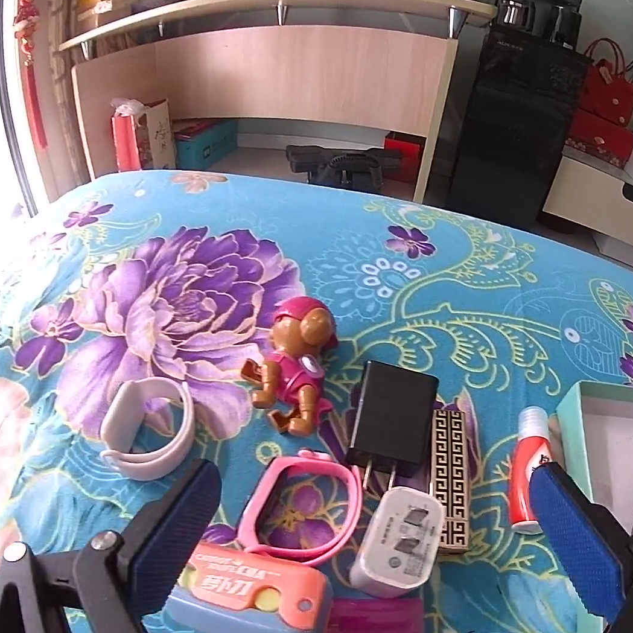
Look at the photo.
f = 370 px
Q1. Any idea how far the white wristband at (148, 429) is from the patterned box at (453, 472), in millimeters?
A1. 170

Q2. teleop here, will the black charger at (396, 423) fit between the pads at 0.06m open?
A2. Yep

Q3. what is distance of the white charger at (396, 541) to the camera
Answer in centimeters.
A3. 13

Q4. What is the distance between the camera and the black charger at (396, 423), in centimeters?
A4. 18

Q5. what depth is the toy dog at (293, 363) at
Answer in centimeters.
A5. 20

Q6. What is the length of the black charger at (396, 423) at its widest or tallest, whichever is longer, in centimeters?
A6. 6

